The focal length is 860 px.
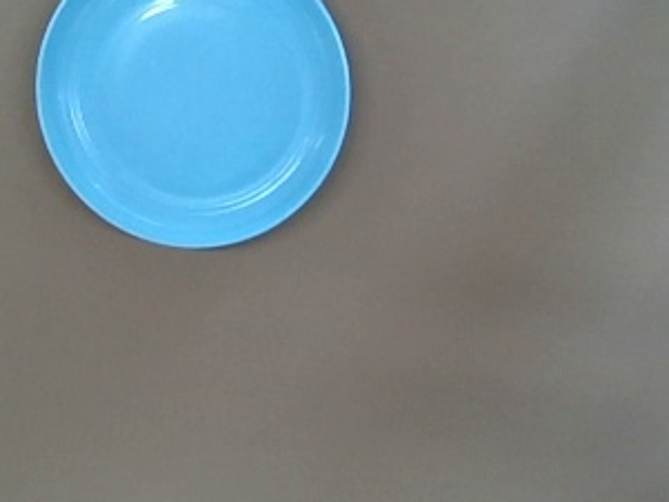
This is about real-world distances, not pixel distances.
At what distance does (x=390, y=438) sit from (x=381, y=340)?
0.244ft

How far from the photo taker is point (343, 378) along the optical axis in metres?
0.612

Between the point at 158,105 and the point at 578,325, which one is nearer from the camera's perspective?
the point at 158,105

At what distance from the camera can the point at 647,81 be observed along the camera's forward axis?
57.3 cm

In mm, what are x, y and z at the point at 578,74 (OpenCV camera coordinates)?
(157, -115, 569)

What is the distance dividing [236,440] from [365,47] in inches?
11.41

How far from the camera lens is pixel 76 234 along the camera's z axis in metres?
0.575

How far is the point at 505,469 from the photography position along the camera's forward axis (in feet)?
2.091

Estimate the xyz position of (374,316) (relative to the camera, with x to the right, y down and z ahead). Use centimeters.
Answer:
(2.6, 4.5, 60.2)

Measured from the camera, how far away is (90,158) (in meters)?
0.552

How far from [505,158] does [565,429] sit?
0.202 m

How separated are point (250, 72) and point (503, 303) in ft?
0.767

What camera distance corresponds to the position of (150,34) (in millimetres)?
539

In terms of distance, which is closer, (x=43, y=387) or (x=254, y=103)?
(x=254, y=103)

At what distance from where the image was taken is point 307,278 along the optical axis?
0.592 meters

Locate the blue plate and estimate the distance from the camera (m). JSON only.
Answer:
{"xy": [194, 87], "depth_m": 0.550}

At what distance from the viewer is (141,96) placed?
1.799 feet

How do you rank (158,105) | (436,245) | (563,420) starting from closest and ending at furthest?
(158,105) → (436,245) → (563,420)
